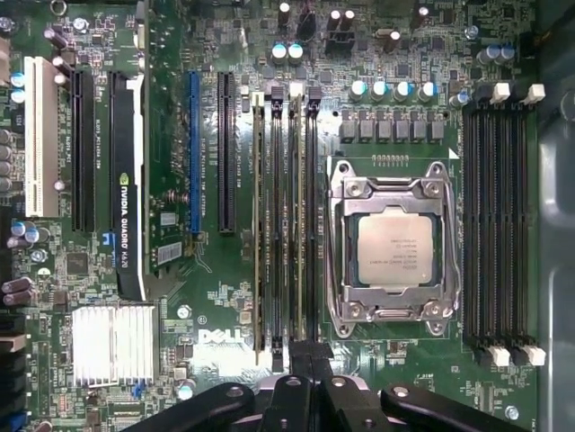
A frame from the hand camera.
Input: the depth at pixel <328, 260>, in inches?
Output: 8.1 inches or so.
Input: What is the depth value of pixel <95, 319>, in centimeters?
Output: Maybe 19.4 centimeters.
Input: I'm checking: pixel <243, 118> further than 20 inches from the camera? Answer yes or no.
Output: No
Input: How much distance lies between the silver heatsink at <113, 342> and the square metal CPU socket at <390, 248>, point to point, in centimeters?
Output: It's about 16.3 centimeters.
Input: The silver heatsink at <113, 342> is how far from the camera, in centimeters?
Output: Estimated at 19.5 centimeters.
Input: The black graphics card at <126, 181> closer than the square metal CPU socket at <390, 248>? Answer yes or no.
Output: Yes
